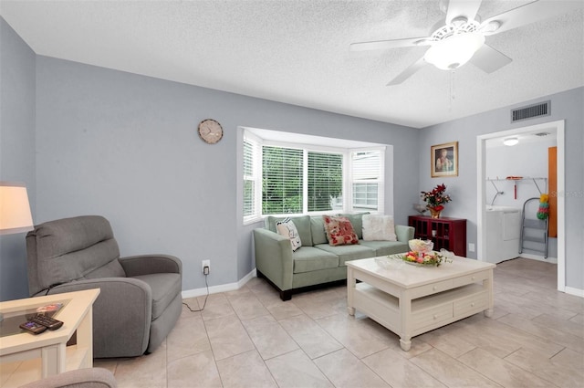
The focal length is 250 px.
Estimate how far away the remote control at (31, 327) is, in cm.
111.5
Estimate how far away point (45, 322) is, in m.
1.156
